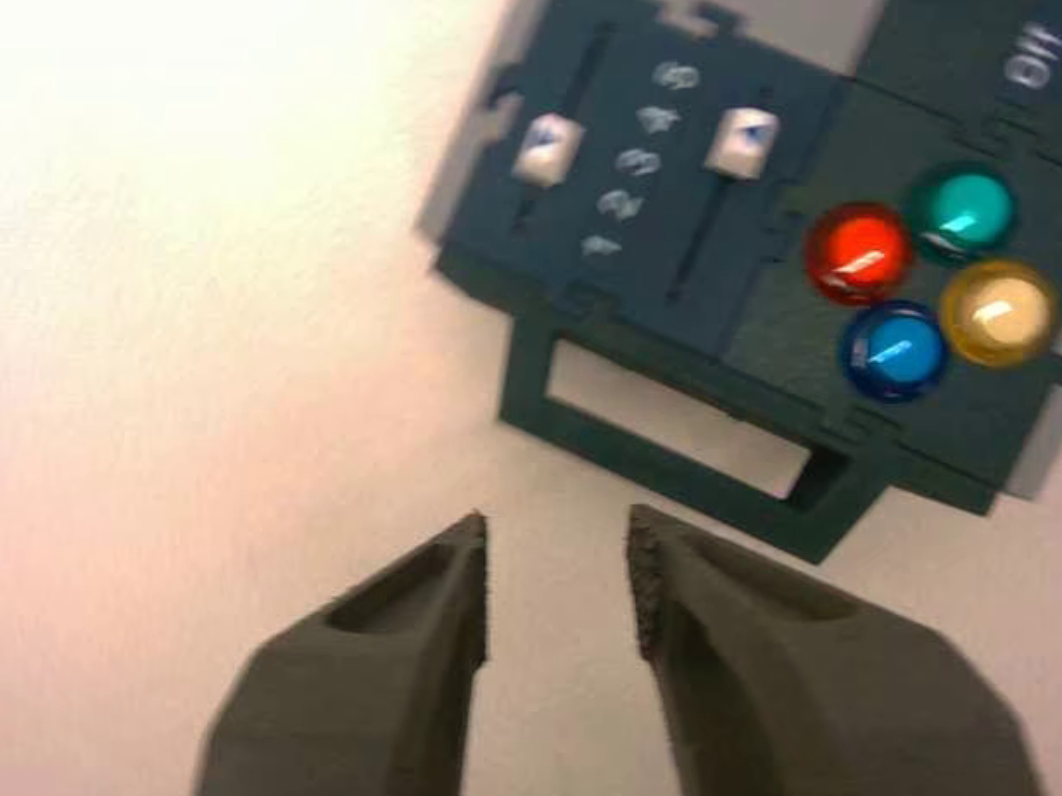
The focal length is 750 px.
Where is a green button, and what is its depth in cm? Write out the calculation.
Position in the image: (971, 201)
Edge pixels: (928, 204), (1011, 221)
Apparent size = √((1011 − 928)² + (221 − 204)²) = 85 px
Actual size ≈ 2.5 cm
Distance from the camera = focal length × actual size ÷ apparent size = 750 × 2.5 ÷ 85 = 22.1 cm
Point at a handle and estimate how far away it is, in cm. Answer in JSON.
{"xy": [803, 524], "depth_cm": 24.5}
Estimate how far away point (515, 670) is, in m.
0.345
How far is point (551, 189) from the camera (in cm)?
24.8
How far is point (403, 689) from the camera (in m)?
0.075
